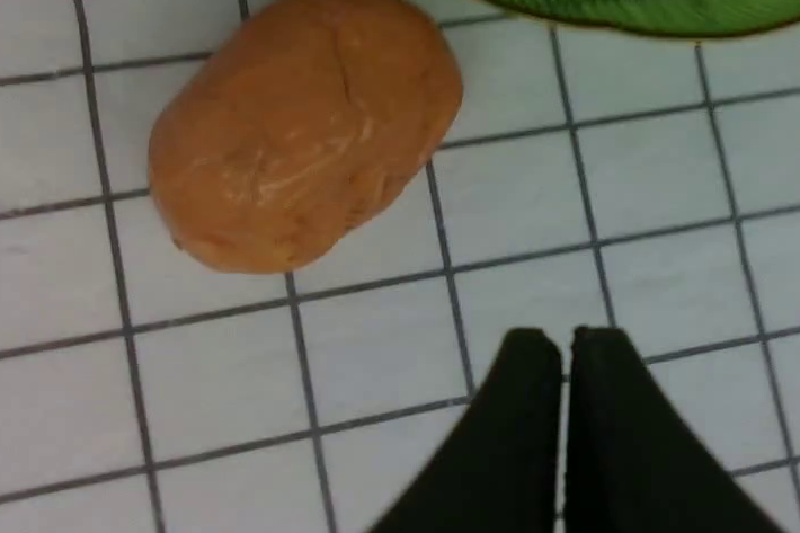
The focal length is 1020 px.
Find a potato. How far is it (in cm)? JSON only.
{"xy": [304, 123], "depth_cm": 25.4}
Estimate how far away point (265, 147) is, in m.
0.251
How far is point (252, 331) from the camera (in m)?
0.301
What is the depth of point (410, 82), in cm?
27.1
